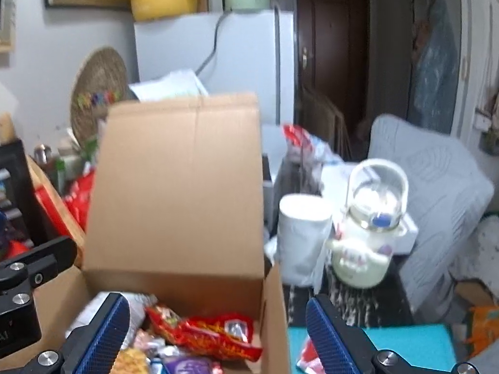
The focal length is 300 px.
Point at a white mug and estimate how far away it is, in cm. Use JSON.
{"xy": [302, 235], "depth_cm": 39.6}
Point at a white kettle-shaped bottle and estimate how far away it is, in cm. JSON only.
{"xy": [369, 235], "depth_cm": 37.1}
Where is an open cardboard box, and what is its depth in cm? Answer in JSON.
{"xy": [176, 196], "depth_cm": 36.3}
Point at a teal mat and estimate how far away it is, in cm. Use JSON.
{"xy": [431, 360], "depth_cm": 27.5}
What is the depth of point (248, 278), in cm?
33.2
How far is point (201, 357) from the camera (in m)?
0.309
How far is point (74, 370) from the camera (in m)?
0.067
